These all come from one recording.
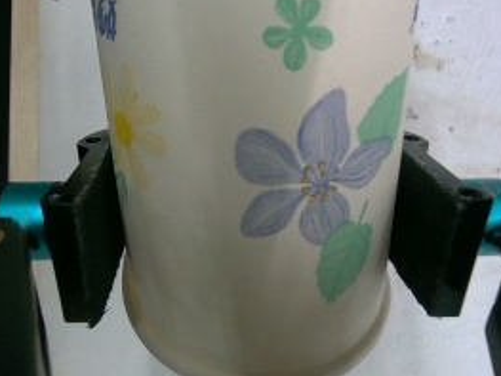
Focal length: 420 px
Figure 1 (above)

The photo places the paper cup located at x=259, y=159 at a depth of 6.7 cm.
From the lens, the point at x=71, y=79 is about 17.3 cm away.
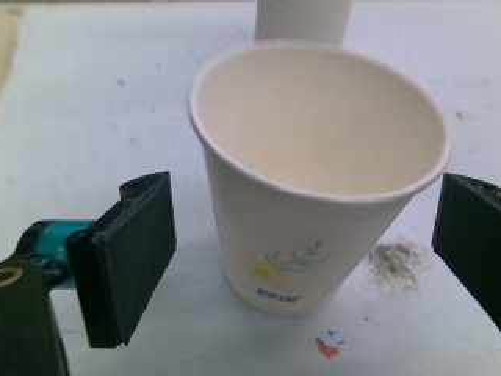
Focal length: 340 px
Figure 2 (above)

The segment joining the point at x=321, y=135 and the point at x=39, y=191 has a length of 13.6 cm.
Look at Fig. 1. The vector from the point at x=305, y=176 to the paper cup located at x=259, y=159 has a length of 0.8 cm.
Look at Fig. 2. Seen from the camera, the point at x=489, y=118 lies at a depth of 24.5 cm.
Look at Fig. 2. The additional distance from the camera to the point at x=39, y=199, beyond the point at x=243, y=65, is 7.0 cm.
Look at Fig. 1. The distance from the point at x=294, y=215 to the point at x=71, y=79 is 14.2 cm.
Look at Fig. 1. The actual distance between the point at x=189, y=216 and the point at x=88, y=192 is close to 2.0 cm.
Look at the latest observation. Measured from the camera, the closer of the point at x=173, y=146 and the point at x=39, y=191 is the point at x=39, y=191.
